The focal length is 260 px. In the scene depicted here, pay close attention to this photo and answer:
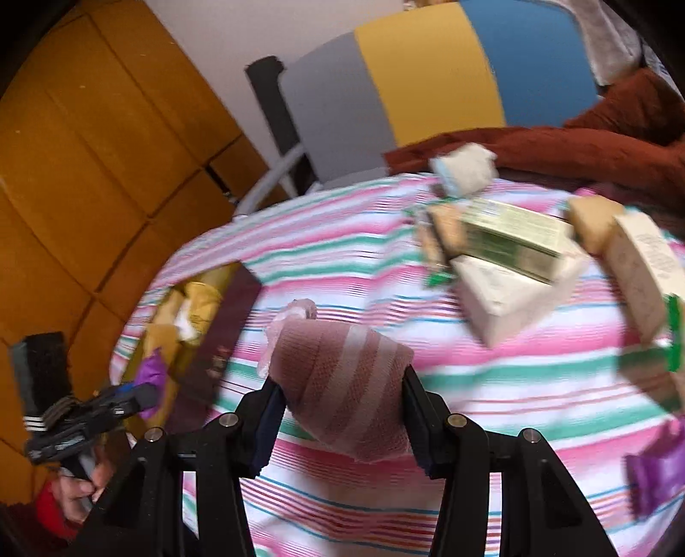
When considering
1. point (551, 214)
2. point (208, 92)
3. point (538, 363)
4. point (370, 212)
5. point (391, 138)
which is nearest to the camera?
point (538, 363)

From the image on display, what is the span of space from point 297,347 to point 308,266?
239mm

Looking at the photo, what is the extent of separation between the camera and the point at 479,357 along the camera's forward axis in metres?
0.168

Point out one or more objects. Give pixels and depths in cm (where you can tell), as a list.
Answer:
- white cloth roll (465, 169): 25.0 cm
- container (215, 348): 27.8 cm
- pink striped rolled cloth (347, 386): 9.5 cm
- purple packet (659, 476)
- grey-yellow-blue panel (428, 73)
- tan packet (593, 225)

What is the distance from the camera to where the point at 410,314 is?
0.215 m

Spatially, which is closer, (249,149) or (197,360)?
(197,360)

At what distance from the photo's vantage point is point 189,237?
101.2 centimetres

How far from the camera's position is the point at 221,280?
14.45 inches

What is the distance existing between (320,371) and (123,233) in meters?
1.095

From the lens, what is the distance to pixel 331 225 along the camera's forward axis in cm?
36.8

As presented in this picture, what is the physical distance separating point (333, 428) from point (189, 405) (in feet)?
0.728

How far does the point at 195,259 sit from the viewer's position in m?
0.622

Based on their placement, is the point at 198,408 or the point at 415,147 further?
the point at 415,147

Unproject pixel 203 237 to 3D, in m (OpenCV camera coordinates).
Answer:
(-0.422, -0.190, 0.712)

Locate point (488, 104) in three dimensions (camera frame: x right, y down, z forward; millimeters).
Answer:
(440, -582, 530)

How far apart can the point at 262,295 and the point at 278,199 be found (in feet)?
4.318

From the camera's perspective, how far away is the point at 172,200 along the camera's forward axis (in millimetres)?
918

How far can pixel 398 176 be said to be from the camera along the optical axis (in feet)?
1.245
